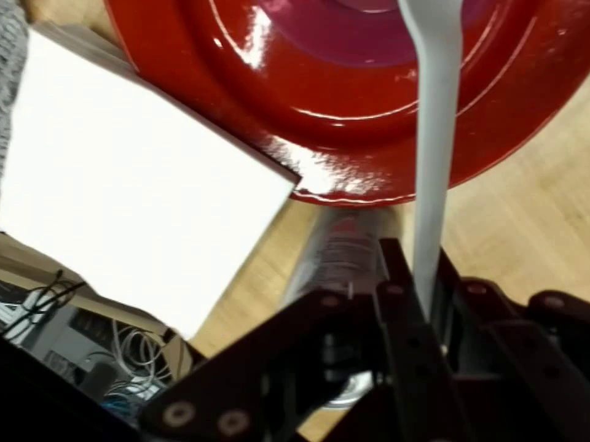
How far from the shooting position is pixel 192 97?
269mm

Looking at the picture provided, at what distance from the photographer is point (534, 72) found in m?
0.22

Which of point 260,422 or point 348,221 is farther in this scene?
point 348,221

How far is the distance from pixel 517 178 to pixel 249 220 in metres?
0.17

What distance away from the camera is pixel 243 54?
0.865ft

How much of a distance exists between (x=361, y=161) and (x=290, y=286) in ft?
0.28

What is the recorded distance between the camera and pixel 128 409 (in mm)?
2108

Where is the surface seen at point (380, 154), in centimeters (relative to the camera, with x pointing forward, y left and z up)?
(26.0, -5.0, 3.9)

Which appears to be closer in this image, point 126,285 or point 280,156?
point 280,156

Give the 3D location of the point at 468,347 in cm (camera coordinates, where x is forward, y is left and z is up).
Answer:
(11.5, -4.5, -3.3)

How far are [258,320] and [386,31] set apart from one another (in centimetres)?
25.0

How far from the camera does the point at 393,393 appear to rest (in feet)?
0.26

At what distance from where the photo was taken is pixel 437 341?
9.5cm

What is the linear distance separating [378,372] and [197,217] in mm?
209

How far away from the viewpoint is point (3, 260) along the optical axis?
173.3 centimetres

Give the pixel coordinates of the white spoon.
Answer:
(435,123)

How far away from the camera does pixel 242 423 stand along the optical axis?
0.279ft

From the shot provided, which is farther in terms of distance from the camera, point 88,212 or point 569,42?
point 88,212
